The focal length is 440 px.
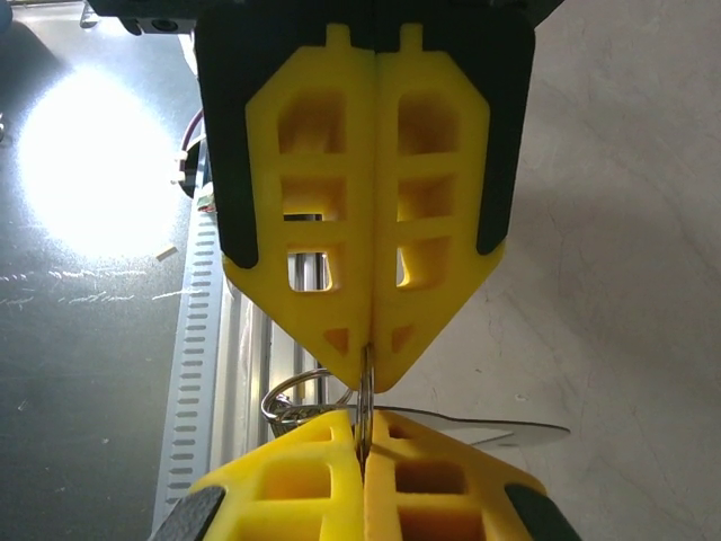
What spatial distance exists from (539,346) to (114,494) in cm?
37.4

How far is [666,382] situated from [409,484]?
396mm

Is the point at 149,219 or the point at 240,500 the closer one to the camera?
the point at 240,500

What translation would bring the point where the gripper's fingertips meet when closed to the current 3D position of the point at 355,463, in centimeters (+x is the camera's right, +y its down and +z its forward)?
(-0.1, -0.5, -2.3)

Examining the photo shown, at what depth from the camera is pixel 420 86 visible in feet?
0.223

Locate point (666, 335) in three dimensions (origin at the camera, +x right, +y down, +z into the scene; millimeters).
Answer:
(274, 56, 386)

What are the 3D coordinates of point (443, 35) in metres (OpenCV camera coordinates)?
(0.013, -0.035, 0.066)

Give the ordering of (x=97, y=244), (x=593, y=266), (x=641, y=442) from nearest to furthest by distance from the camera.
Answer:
(x=641, y=442) < (x=593, y=266) < (x=97, y=244)

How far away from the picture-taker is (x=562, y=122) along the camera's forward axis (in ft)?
1.586

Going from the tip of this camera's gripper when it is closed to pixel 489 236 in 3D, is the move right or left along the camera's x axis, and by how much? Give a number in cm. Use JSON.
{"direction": "right", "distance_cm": 2.3}

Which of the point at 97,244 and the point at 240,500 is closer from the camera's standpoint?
the point at 240,500

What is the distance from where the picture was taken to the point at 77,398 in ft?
1.258

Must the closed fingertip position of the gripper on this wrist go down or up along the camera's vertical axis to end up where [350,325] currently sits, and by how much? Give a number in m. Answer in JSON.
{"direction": "up", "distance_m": 0.025}

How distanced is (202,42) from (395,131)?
31 millimetres

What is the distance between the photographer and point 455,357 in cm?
38.6

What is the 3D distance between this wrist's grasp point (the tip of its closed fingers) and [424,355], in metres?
0.303

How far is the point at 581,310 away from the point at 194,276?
363 mm

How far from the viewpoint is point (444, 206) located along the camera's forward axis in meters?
0.078

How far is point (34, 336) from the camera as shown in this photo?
407 mm

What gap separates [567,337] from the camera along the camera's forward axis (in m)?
0.389

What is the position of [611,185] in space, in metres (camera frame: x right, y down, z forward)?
(0.262, -0.089, 0.449)

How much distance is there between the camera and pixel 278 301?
0.076 meters

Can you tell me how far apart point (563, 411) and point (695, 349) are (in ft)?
0.434

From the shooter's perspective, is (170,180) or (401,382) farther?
(170,180)

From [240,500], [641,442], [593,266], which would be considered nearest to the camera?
[240,500]

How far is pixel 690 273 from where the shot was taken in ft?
1.339

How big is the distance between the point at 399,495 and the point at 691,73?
0.637 meters
